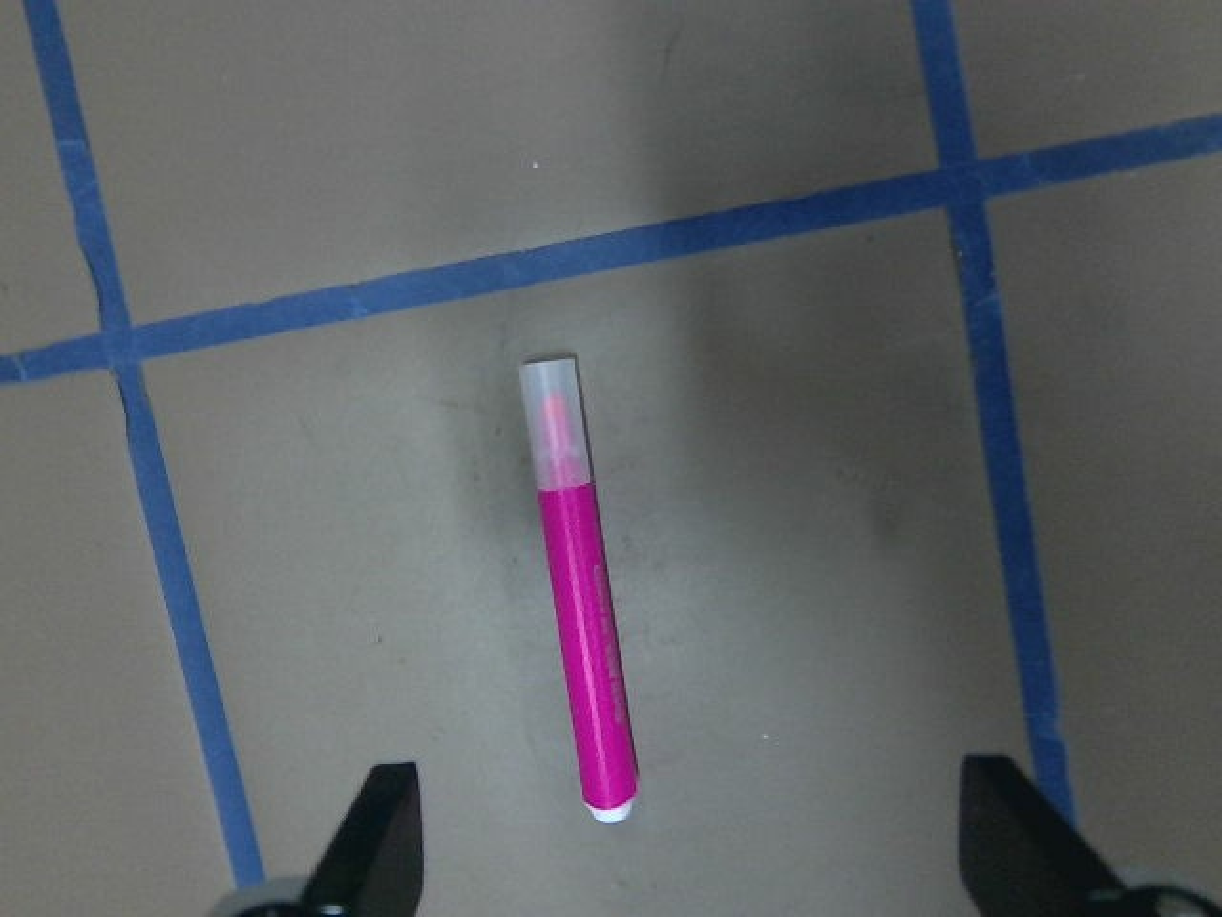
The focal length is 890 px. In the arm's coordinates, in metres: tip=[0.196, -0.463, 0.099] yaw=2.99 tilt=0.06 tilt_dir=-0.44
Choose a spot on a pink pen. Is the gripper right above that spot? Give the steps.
Pink pen: at (548, 383)
Going straight down, the gripper lands at: (679, 626)
Offset right in the image ≈ -0.034 m
Offset up in the image ≈ 0.072 m
Image right, in the arm's axes = (cos(yaw), sin(yaw)) = (cos(2.99), sin(2.99)) = (-0.989, 0.151)
Image up, in the arm's axes = (-sin(yaw), cos(yaw)) = (-0.151, -0.989)
Move = offset right × image right + offset up × image up = -0.034 × (-0.989, 0.151) + 0.072 × (-0.151, -0.989) = (0.023, -0.076) m
New position = tip + move = (0.196, -0.463) + (0.023, -0.076) = (0.219, -0.539) m
Distance to move = √(0.023² + (-0.076)²) = 0.079 m
Lined up (within 0.02 m)? 0.079 ≥ 0.02, so no
